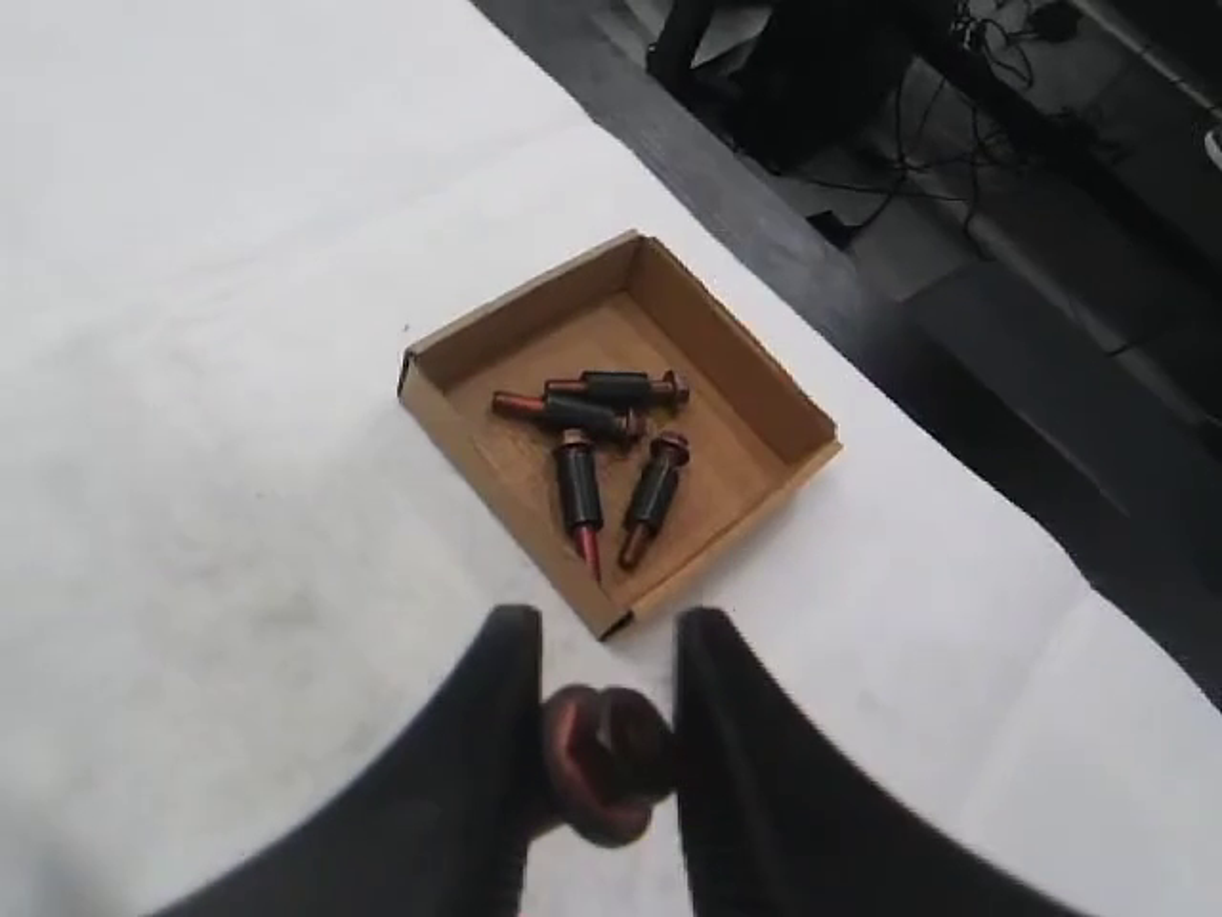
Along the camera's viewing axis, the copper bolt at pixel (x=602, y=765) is 10 cm out.
